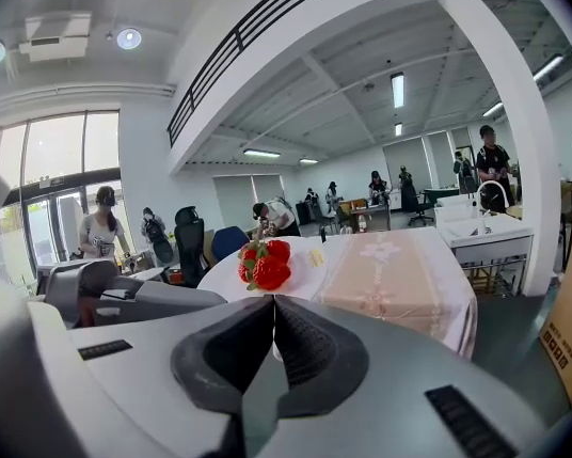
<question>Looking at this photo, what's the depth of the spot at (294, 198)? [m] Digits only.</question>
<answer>5.99</answer>
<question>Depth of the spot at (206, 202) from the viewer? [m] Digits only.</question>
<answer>4.09</answer>
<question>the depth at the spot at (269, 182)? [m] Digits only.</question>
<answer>5.54</answer>
